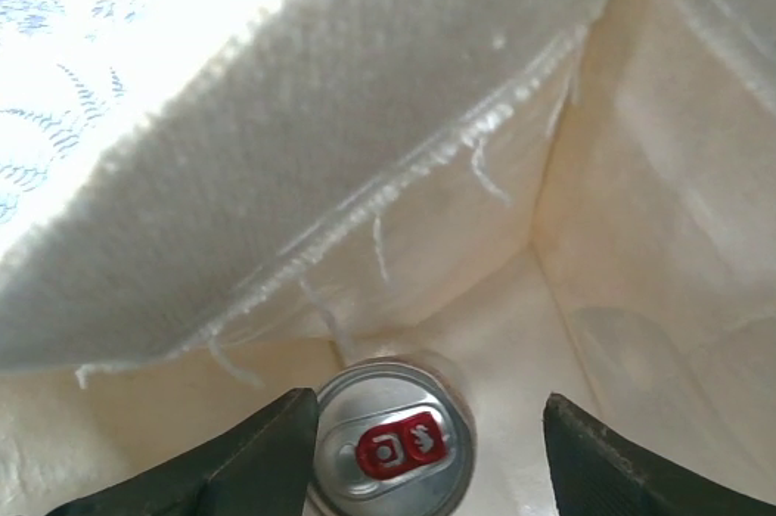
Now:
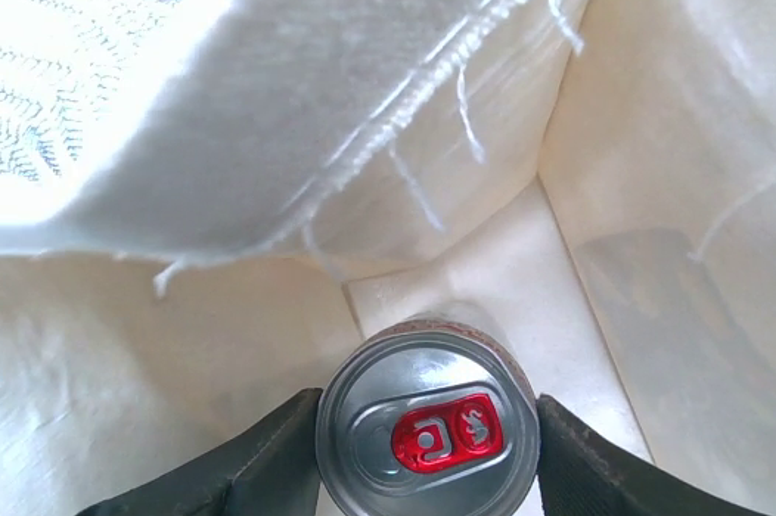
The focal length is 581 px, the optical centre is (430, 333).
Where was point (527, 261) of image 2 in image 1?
[518, 322]
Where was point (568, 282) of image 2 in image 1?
[559, 340]
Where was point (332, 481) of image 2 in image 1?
moved
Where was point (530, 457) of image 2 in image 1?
moved
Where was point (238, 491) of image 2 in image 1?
on the gripper
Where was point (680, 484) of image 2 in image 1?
on the gripper
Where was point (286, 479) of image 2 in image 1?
on the gripper
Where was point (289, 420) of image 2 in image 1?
on the gripper
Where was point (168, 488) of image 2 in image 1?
on the gripper
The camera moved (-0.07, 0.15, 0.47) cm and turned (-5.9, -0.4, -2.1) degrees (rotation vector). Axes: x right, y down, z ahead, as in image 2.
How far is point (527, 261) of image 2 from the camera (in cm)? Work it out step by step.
Same point in image 1: (518, 322)
Lens distortion: small
Without the rotation = (518, 322) rotated by (5.9, 0.4, 2.1) degrees = (524, 265)
Parallax in y = 265 - 261 = 4 px, too small to triangulate
Depth ~ 27.9 cm
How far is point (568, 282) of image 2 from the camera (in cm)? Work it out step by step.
Same point in image 1: (559, 340)
Lens distortion: small
Without the rotation = (559, 340) rotated by (5.9, 0.4, 2.1) degrees = (565, 285)
Parallax in x = 565 - 568 = -3 px, too small to triangulate
Depth ~ 27.8 cm
